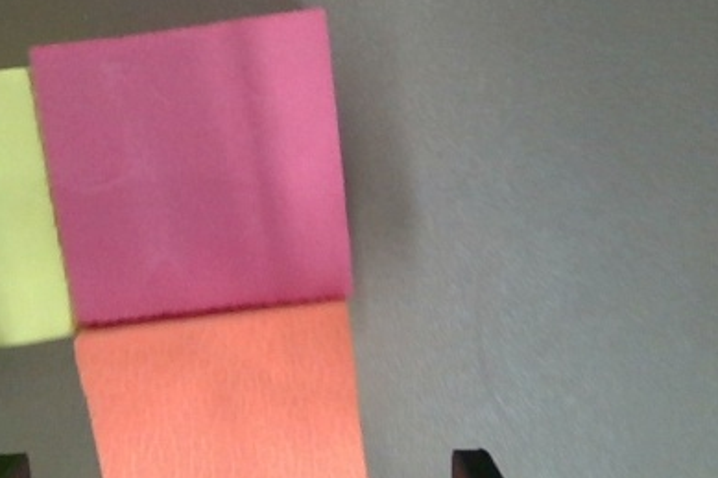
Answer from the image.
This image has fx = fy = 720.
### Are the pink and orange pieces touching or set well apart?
They are touching, edge to edge.

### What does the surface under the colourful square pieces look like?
Plain grey surface

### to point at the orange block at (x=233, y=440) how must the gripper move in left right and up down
2 mm left; 9 mm up

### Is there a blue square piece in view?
No, none is blue.

